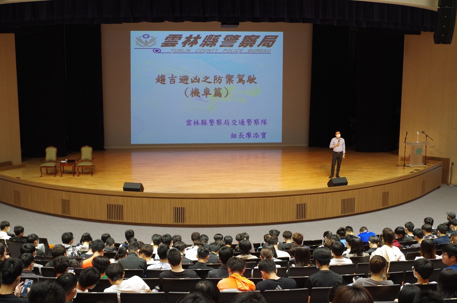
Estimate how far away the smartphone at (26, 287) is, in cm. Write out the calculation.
Edges: (29, 279), (21, 297)
Actual size across the view ≈ 18.5 cm
Apparent size = sqrt((29 - 21)^2 + (297 - 279)^2) = 20 px
Focal length ≈ 530 px
Distance from the camera = focal length * actual size / apparent size = 530 * 18.5 / 20 = 490.2 cm
